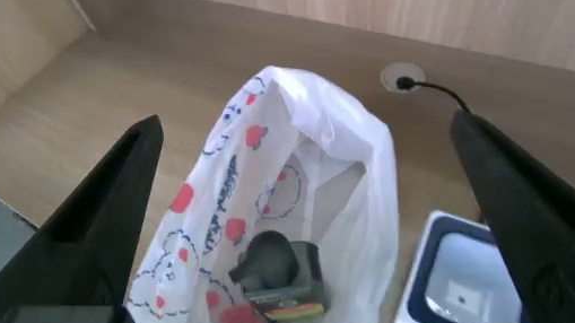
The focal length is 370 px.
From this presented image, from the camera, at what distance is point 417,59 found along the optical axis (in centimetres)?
51.3

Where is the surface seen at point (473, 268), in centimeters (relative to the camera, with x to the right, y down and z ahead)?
(14.2, 8.2, 29.2)

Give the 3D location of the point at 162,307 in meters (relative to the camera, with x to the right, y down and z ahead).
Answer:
(-0.093, 0.108, 0.276)

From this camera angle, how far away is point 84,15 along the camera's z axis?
64.7 cm

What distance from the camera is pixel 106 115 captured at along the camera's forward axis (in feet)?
1.771

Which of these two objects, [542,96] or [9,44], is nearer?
[542,96]

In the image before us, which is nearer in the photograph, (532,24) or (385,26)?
(532,24)

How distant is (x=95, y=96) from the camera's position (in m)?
0.566

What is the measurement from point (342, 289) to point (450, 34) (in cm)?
37.6

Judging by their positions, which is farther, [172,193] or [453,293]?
[172,193]

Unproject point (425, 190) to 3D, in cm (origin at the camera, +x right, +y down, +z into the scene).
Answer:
(14.6, 3.0, 40.0)

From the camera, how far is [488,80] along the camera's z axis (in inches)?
18.62

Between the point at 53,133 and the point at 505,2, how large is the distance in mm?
634

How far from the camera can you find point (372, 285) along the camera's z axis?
31.9 cm

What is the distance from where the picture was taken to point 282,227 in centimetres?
39.8

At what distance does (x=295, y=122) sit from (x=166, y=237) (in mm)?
190

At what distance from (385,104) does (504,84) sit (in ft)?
0.486

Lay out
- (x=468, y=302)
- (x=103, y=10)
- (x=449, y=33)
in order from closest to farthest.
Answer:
(x=468, y=302) < (x=449, y=33) < (x=103, y=10)

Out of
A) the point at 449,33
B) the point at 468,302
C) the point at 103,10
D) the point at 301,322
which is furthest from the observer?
the point at 103,10

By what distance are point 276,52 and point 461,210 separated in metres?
0.344

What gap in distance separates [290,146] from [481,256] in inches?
8.69

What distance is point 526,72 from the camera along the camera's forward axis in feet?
1.548

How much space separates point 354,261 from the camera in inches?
13.76
